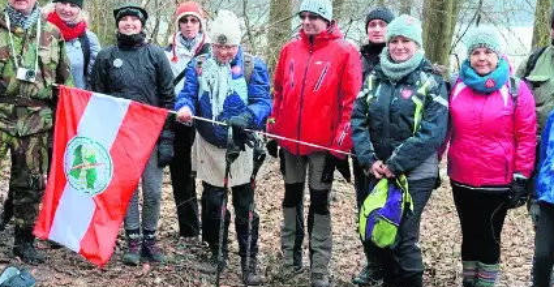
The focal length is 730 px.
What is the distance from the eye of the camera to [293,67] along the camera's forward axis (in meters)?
5.80

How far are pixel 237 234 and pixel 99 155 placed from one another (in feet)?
4.35

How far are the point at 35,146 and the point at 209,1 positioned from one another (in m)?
7.32

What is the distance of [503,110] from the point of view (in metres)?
5.06

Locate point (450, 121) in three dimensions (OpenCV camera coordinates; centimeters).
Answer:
(126, -16, 526)

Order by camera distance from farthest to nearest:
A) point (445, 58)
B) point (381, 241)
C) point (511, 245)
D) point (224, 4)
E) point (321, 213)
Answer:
point (224, 4)
point (445, 58)
point (511, 245)
point (321, 213)
point (381, 241)

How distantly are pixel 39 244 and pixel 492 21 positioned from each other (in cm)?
1104

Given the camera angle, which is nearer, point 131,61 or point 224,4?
point 131,61

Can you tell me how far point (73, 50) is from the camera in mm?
6253

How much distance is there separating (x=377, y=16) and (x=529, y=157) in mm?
1769

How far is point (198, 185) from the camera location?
10.2 metres

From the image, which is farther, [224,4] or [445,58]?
[224,4]

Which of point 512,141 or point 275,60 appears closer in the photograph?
point 512,141

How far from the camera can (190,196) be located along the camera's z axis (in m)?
6.83

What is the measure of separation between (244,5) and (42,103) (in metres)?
7.99

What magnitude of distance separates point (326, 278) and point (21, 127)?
8.92 ft

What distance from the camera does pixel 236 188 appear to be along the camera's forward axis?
6.04m

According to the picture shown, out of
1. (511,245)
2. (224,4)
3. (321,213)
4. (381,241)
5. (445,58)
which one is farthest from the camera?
(224,4)

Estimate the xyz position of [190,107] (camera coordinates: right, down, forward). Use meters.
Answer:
(-0.69, -0.29, 5.85)

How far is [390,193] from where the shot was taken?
5.06 meters

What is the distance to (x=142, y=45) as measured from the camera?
595 centimetres

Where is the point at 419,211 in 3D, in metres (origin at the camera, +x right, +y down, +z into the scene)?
(1.01, 0.49, 5.16)

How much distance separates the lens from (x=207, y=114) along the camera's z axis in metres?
5.84
